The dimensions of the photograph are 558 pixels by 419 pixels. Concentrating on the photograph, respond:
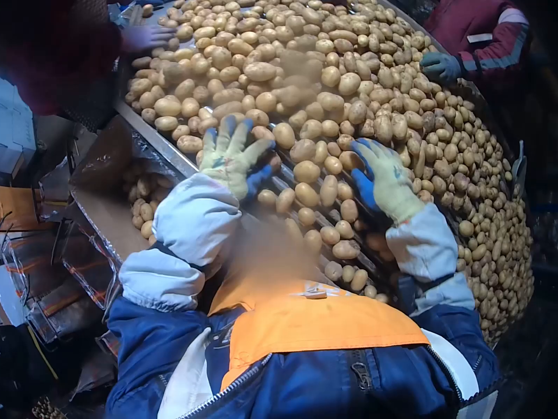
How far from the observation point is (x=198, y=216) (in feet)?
0.908

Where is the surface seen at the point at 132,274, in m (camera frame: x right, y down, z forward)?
(-0.200, 0.093, 0.237)

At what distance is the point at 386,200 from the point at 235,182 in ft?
0.831

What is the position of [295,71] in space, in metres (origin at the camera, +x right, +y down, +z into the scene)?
(0.042, -0.297, 0.394)

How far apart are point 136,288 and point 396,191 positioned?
42.2 cm

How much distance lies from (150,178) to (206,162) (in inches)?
14.54

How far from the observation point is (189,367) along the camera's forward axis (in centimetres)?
16.0

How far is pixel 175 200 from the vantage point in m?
0.288

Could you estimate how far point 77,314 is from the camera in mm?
613

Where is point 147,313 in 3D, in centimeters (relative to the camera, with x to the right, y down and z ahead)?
(-15.9, 13.1, 20.5)

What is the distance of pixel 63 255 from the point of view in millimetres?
472

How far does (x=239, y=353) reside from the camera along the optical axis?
0.151 meters

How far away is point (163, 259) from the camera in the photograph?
0.256 meters

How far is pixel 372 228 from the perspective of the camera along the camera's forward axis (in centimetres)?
44.7

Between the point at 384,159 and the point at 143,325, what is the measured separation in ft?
1.450

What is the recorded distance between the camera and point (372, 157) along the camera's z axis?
0.354 metres

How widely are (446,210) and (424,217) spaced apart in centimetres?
35.1
